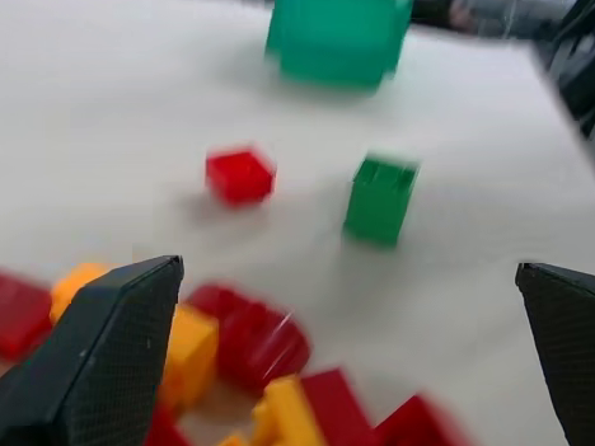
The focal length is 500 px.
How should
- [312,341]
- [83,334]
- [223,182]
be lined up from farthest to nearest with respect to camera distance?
[223,182]
[312,341]
[83,334]

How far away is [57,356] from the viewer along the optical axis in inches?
2.51

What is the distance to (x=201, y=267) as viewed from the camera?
0.807ft

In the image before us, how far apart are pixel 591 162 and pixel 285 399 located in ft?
1.24

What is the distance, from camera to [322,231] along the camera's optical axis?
27.9 centimetres

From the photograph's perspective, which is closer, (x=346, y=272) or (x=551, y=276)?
(x=551, y=276)

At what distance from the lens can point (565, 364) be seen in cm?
8.3

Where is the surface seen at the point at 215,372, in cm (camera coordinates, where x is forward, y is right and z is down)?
(18.7, -3.1, 5.6)

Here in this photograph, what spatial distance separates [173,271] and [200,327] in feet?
0.26

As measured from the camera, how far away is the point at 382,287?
9.69 inches

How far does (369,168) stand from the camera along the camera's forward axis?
286 millimetres

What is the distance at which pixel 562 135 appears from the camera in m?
0.45

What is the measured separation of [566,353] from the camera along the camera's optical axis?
0.08 meters

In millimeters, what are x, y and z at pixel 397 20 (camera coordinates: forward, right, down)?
(500, 99, -200)

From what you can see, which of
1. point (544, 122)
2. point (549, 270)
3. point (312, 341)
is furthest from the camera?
point (544, 122)

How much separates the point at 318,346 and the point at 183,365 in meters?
0.06

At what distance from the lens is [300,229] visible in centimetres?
28.0

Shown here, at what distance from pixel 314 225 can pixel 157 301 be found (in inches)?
7.82

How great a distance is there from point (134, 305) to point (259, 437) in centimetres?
9.3

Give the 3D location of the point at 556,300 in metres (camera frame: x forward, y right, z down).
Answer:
(0.087, 0.046, 0.014)

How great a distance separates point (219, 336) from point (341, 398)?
0.05m

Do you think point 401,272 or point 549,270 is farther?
point 401,272

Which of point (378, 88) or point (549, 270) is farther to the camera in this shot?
point (378, 88)
